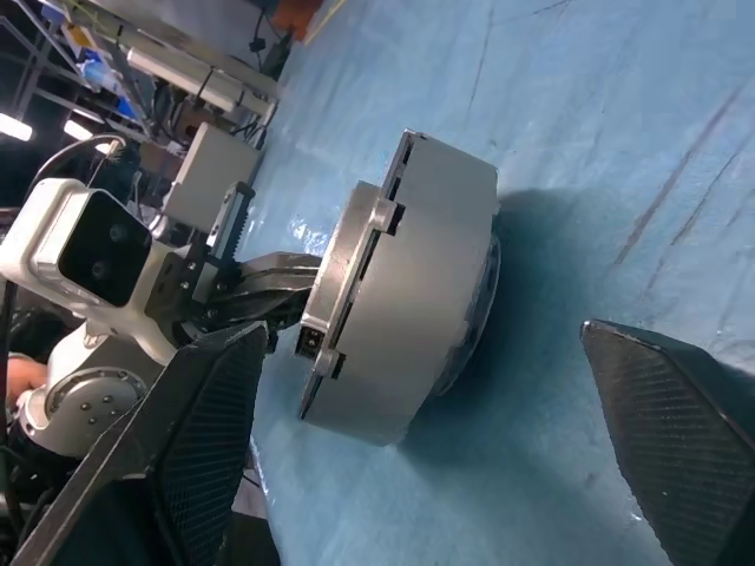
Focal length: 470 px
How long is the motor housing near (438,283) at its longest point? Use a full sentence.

At its longest, the motor housing near (438,283) measures roughly 9 centimeters.

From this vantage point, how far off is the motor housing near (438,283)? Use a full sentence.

The picture puts the motor housing near (438,283) at a depth of 12 centimeters.

